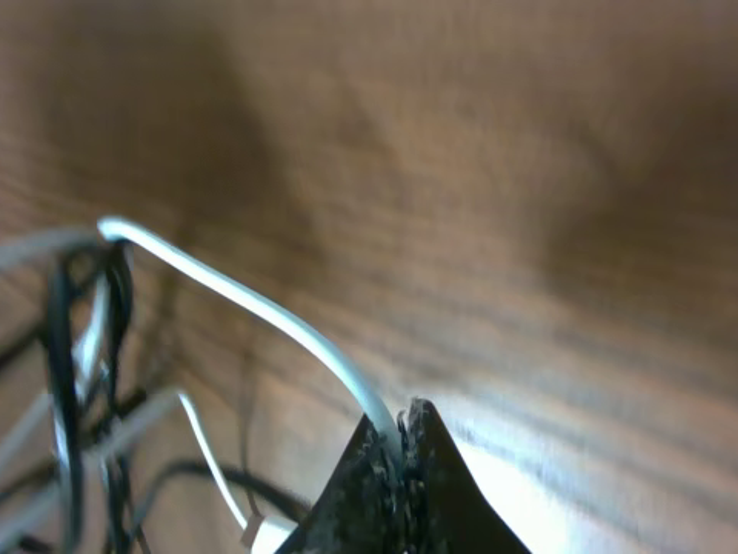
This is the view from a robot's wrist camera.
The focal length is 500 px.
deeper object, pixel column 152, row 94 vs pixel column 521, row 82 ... pixel column 152, row 94
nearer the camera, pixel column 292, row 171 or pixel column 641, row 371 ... pixel column 641, row 371
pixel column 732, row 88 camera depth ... 12.8 cm
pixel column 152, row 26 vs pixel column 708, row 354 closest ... pixel column 708, row 354
